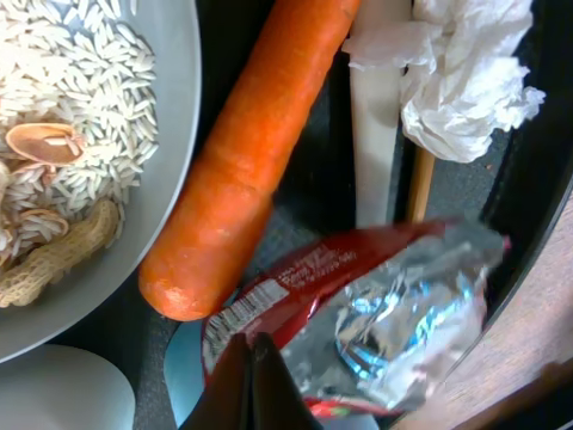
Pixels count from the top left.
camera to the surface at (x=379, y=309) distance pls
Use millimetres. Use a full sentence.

From the viewpoint of this photo, the surface at (x=379, y=309) is 109 millimetres away.

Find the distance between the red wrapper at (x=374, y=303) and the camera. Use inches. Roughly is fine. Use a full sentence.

Seen from the camera, the red wrapper at (x=374, y=303) lies at a depth of 4 inches.

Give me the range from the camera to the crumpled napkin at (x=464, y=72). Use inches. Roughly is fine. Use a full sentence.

In camera coordinates, the crumpled napkin at (x=464, y=72) has a depth of 5 inches.

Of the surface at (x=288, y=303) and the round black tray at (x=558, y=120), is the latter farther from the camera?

yes

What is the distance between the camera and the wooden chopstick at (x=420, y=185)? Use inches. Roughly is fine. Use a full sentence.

Seen from the camera, the wooden chopstick at (x=420, y=185) lies at a depth of 7 inches.

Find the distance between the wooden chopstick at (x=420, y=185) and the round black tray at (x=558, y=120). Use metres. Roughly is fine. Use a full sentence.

The straight-line distance between the wooden chopstick at (x=420, y=185) and the round black tray at (x=558, y=120) is 0.06 metres.

